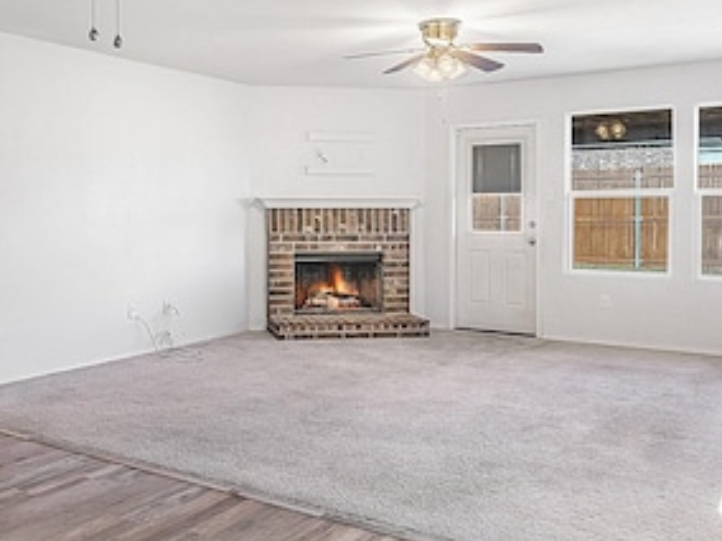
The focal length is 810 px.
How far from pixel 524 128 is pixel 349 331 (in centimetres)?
263

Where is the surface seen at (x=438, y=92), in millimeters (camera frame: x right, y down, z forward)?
(766, -1856, 8454)

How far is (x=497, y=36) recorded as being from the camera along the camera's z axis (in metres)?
5.88

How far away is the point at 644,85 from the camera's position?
7421 millimetres

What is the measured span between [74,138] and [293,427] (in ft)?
9.65

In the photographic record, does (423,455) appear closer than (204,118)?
Yes

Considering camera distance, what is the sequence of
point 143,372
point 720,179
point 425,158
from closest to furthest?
point 143,372
point 720,179
point 425,158

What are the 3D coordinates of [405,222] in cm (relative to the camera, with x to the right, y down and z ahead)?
(42, -52, 852)

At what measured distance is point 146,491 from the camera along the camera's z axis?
3547 millimetres

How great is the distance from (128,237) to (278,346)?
5.49ft

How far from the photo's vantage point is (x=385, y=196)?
333 inches

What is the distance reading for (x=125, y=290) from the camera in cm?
653

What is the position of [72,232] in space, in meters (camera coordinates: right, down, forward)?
(-2.23, -0.29, 5.96)

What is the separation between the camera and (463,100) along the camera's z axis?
8329mm

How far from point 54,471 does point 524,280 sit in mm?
5451

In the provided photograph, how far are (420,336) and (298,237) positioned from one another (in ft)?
5.05

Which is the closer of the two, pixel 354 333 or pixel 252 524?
pixel 252 524

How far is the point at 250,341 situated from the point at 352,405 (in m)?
2.49

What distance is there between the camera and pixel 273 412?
494cm

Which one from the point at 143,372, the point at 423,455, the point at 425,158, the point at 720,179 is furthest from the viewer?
the point at 425,158

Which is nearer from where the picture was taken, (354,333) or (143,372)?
(143,372)

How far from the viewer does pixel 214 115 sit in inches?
296

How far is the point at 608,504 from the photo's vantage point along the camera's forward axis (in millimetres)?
3606
